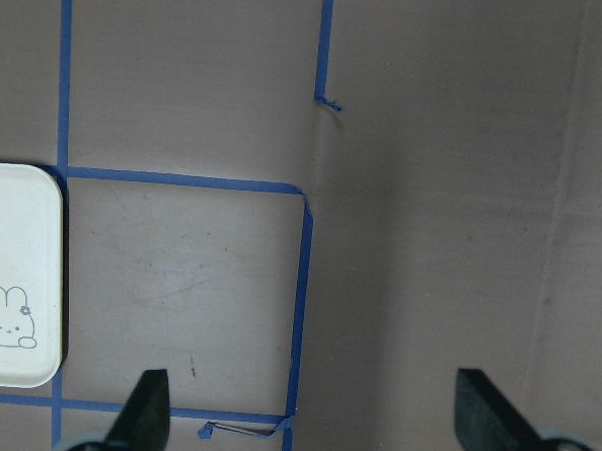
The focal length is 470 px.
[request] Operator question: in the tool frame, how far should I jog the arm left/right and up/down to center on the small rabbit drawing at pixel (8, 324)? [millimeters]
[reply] 288 to the left / 93 down
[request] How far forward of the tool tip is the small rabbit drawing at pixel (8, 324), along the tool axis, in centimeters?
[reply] 30.0
